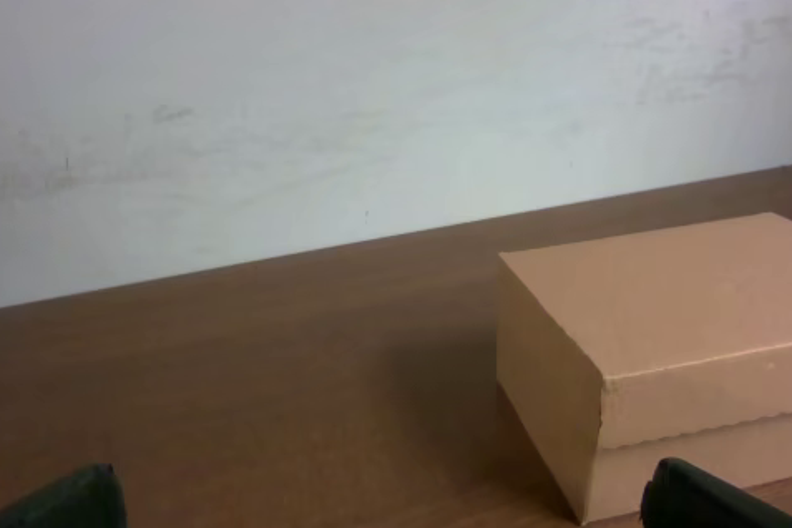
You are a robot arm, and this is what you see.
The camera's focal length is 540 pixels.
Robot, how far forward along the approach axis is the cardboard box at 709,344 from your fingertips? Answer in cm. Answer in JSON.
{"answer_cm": 14.2}

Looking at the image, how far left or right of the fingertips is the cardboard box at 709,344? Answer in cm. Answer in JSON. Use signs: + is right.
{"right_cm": 14.7}

